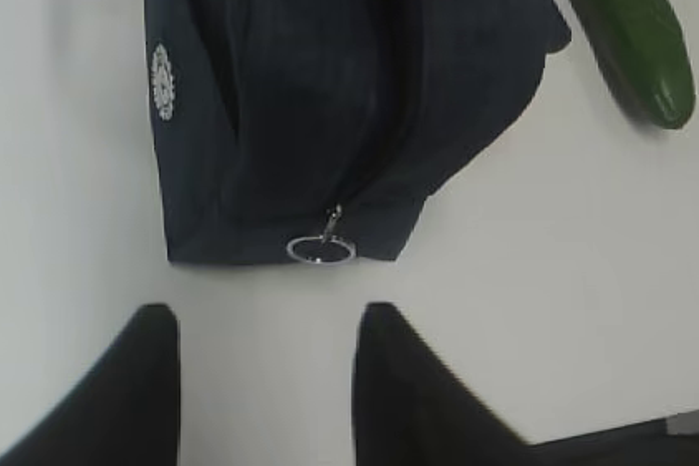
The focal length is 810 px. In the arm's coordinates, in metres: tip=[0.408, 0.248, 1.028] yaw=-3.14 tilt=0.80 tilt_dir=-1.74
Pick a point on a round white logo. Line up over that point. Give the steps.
Round white logo: at (163, 83)
Where the gripper would land: (151, 462)
Error right in the image ≈ -0.009 m
Error up in the image ≈ 0.164 m
Image right, in the arm's axes = (cos(yaw), sin(yaw)) = (cos(-3.14), sin(-3.14)) = (-1.000, -0.002)
Image up, in the arm's axes = (-sin(yaw), cos(yaw)) = (0.002, -1.000)
Move = error right × image right + error up × image up = -0.009 × (-1.000, -0.002) + 0.164 × (0.002, -1.000) = (0.009, -0.164) m
Goal = tip + move = (0.408, 0.248) + (0.009, -0.164) = (0.417, 0.084) m
Distance to move = √(0.009² + (-0.164)²) = 0.164 m
Lined up before the move (within 0.02 m)? 0.164 ≥ 0.02, so no
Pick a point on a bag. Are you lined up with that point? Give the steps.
Bag: at (355, 20)
Where the gripper would land: (151, 462)
Error right in the image ≈ 0.052 m
Error up in the image ≈ 0.135 m
Image right, in the arm's axes = (cos(yaw), sin(yaw)) = (cos(-3.14), sin(-3.14)) = (-1.000, -0.002)
Image up, in the arm's axes = (-sin(yaw), cos(yaw)) = (0.002, -1.000)
Move = error right × image right + error up × image up = 0.052 × (-1.000, -0.002) + 0.135 × (0.002, -1.000) = (-0.052, -0.135) m
Goal = tip + move = (0.408, 0.248) + (-0.052, -0.135) = (0.356, 0.113) m
Distance to move = √((-0.052)² + (-0.135)²) = 0.145 m
Lined up (within 0.02 m)? 0.145 ≥ 0.02, so no
